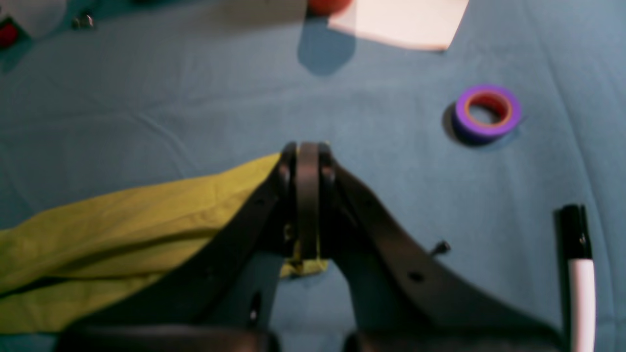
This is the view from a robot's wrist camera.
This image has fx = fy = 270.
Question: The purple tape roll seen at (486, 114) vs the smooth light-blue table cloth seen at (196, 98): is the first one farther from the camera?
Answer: no

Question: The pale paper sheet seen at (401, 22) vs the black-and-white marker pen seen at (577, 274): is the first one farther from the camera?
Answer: yes

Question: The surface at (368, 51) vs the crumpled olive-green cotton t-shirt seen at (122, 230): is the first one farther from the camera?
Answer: yes

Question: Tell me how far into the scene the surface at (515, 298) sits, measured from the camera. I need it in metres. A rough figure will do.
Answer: 0.20 metres

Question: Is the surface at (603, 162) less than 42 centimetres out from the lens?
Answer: yes

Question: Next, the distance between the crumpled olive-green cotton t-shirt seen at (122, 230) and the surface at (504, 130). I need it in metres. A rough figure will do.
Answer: 0.34 metres

